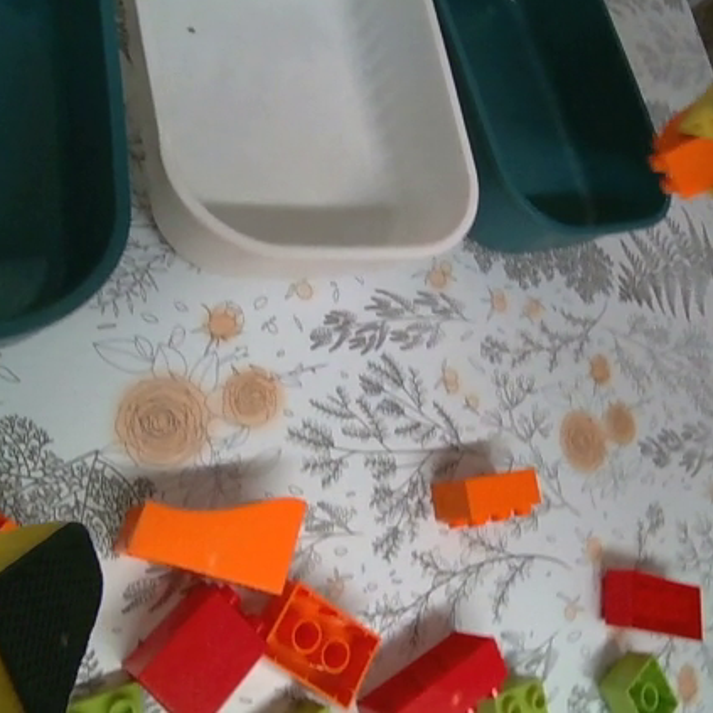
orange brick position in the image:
column 486, row 496
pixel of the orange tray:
Not visible
